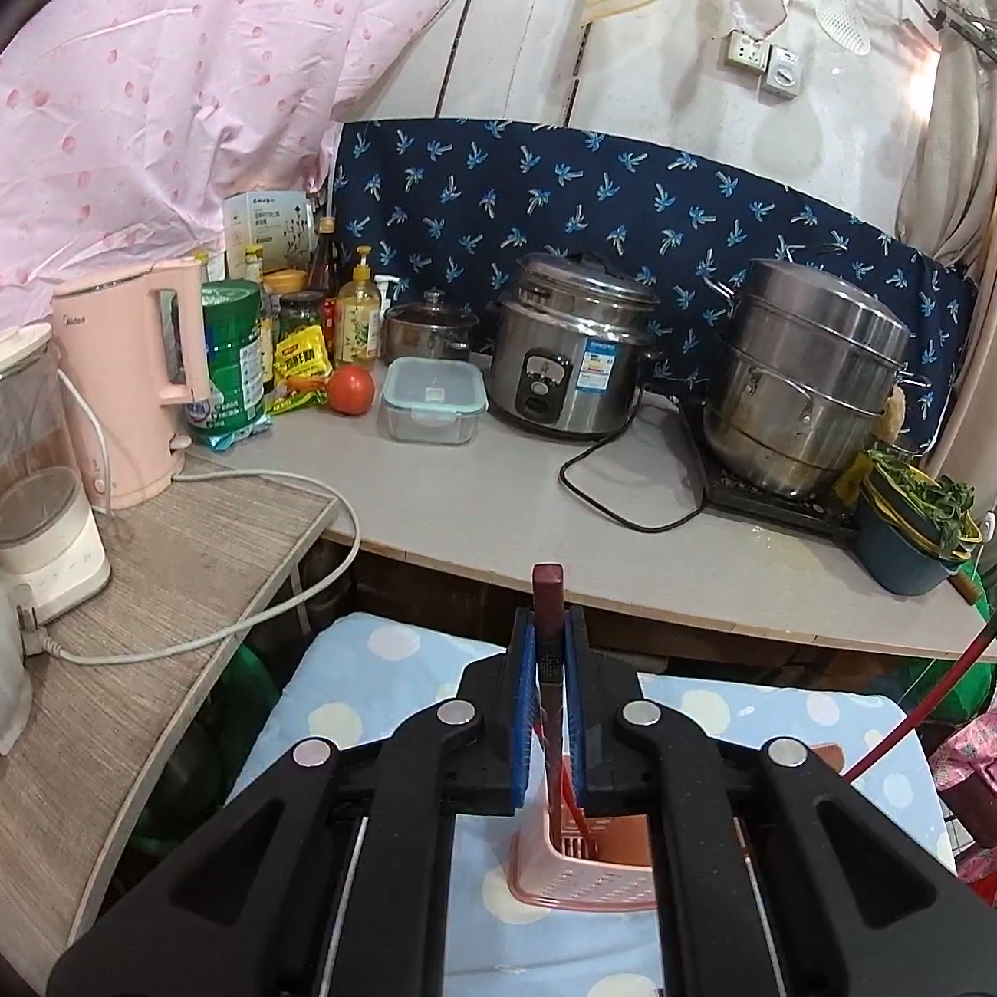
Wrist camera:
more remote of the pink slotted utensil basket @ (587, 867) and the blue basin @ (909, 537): The blue basin
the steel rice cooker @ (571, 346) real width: 242 mm
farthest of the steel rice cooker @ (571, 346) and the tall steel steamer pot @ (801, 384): The steel rice cooker
